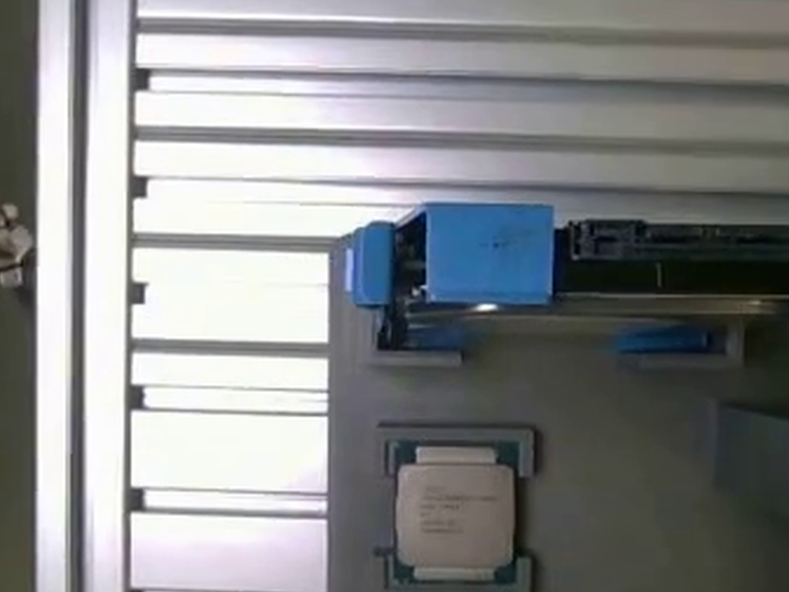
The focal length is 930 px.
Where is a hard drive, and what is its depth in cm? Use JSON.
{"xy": [649, 263], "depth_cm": 19.2}
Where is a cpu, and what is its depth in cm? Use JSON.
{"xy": [455, 508], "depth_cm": 33.3}
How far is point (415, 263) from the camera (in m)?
0.193
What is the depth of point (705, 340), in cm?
31.4
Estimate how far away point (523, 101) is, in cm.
34.4
